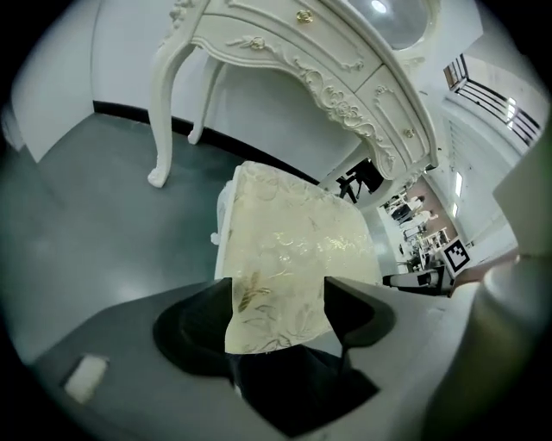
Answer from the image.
Question: What's the straight distance from the spot at pixel 341,189 over to the spot at pixel 293,148?
A: 76.1 centimeters
B: 167.0 centimeters
Answer: A

Question: Compare the depth of the spot at pixel 293,148 and the spot at pixel 325,178. Which is farther?
A: the spot at pixel 325,178
B: the spot at pixel 293,148
Answer: A

Question: How far away does the spot at pixel 283,149 sit from the point where this was shot?
A: 42.8 centimeters
B: 79.2 centimeters
Answer: B

Question: Which one is deeper in the image, the spot at pixel 247,108 or the spot at pixel 358,176?
A: the spot at pixel 358,176
B: the spot at pixel 247,108
Answer: A

Question: Tell me the distance from the viewpoint to the spot at pixel 341,189.
A: 657.6 centimeters
B: 126.7 centimeters
C: 379.8 centimeters
D: 219.3 centimeters
Answer: B

Question: Tell me how far into the scene the spot at pixel 200,136 sits, measured from the camera.
A: 62.7 centimeters
B: 128.4 centimeters
C: 263.1 centimeters
D: 30.6 centimeters
Answer: A

